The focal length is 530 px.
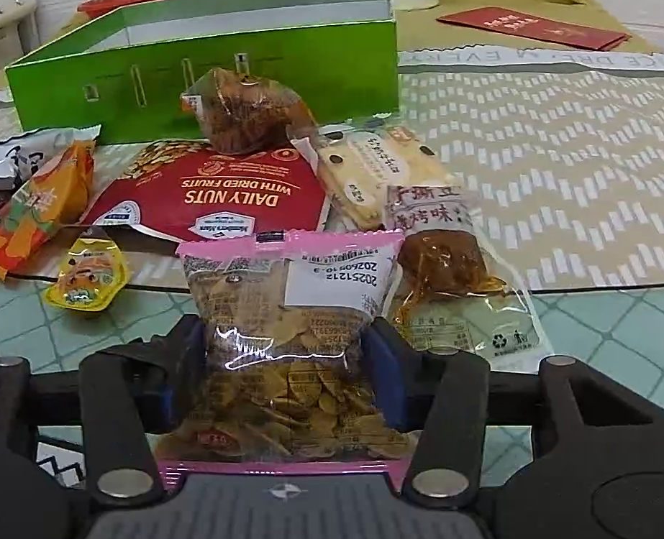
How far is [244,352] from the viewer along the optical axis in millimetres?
130

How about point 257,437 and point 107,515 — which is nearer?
point 107,515

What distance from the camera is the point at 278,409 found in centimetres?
12.6

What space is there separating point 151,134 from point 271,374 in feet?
0.862

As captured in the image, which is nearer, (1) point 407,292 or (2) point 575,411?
(2) point 575,411

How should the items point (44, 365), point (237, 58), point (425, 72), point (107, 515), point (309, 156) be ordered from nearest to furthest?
1. point (107, 515)
2. point (44, 365)
3. point (309, 156)
4. point (237, 58)
5. point (425, 72)

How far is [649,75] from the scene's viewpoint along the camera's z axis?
37.9 centimetres

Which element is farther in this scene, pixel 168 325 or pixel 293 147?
pixel 293 147

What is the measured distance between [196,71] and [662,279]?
0.280 meters

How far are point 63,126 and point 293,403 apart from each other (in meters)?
0.309

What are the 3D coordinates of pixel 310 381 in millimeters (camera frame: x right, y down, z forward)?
(-5, 27, 127)

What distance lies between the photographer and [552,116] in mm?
323

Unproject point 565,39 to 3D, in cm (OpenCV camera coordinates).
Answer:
(24.0, -22.2, 46.9)

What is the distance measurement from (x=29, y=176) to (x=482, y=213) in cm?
25.2

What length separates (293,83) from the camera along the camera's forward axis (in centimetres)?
30.7

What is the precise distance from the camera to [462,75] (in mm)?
395

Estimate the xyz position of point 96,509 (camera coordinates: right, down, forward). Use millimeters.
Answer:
(-26, 29, 53)

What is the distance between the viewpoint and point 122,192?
10.49 inches

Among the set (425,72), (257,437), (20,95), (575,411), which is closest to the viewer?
(575,411)

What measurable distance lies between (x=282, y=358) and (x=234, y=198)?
0.136m

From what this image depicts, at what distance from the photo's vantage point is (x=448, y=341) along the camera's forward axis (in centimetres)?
17.9

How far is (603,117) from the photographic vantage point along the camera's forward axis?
313mm

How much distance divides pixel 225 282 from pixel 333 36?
198mm
